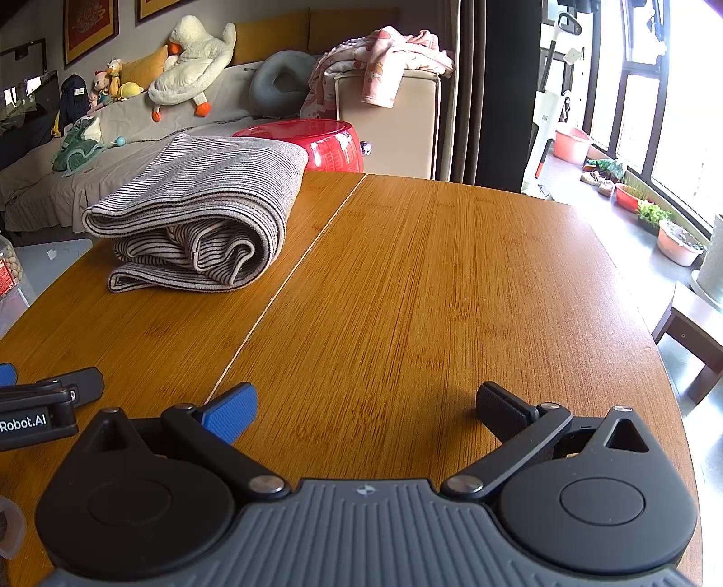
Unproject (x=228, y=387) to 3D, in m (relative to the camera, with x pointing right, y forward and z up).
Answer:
(-0.069, 0.157, -0.040)

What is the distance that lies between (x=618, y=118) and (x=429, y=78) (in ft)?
9.561

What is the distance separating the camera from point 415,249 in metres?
0.255

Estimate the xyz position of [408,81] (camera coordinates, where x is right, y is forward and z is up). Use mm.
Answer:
(92, 609, 491)

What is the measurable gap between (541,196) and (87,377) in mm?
1780

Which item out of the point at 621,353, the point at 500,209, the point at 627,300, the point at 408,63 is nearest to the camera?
the point at 621,353

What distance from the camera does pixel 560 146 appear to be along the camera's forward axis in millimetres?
2533

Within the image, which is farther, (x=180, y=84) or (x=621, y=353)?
(x=180, y=84)

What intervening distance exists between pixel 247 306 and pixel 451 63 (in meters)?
0.870

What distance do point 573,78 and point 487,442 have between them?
404.1 cm

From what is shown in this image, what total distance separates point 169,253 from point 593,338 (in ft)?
0.948

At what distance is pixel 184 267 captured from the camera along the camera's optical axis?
0.207 metres

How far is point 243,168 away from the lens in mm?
220

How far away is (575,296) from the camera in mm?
211

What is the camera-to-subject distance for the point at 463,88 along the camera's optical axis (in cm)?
75.3

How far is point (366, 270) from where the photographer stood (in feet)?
0.761

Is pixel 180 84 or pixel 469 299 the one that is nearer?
pixel 469 299

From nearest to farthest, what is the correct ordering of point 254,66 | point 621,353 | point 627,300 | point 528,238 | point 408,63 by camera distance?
point 621,353 < point 627,300 < point 528,238 < point 408,63 < point 254,66

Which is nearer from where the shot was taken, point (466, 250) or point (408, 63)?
point (466, 250)

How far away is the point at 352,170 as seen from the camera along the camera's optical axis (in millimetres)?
535

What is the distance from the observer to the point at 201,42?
44.46 inches

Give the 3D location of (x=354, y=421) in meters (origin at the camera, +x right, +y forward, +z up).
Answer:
(-0.005, 0.144, -0.051)

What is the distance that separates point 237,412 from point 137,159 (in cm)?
127.9
